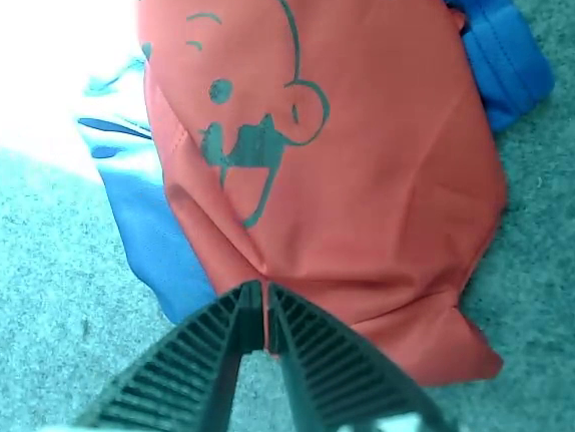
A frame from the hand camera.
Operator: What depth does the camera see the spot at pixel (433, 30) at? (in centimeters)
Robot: 18.6 cm
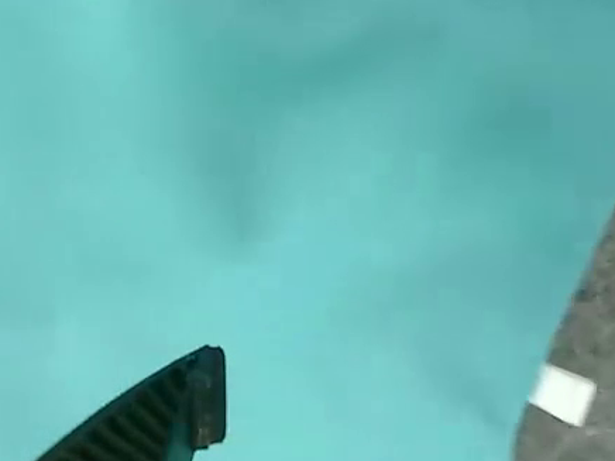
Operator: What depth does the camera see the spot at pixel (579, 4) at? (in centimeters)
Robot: 14.8 cm
